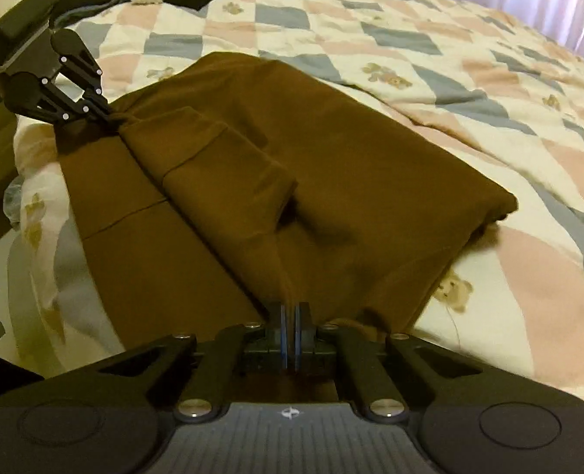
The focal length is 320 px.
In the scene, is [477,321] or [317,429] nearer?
[317,429]

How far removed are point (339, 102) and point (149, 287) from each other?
213mm

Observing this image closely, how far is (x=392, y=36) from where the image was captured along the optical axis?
545 mm

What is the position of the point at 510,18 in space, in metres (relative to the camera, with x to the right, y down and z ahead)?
(0.769, -0.779, 0.744)

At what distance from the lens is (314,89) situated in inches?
11.26

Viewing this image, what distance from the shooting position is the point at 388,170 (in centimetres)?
21.5

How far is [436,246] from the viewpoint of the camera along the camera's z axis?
180mm

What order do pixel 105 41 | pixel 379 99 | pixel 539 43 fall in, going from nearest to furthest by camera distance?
1. pixel 379 99
2. pixel 105 41
3. pixel 539 43

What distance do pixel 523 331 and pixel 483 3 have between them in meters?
1.888

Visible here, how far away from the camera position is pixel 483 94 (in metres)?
0.413

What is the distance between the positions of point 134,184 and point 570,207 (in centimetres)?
47.6

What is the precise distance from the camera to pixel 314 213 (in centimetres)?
20.5

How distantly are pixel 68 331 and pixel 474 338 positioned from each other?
28.6 cm

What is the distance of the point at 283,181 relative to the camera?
8.47 inches

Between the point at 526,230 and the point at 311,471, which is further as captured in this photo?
the point at 526,230

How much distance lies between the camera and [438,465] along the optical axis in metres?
0.040

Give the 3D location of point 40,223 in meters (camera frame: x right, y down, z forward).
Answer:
(-0.236, -0.013, 0.234)
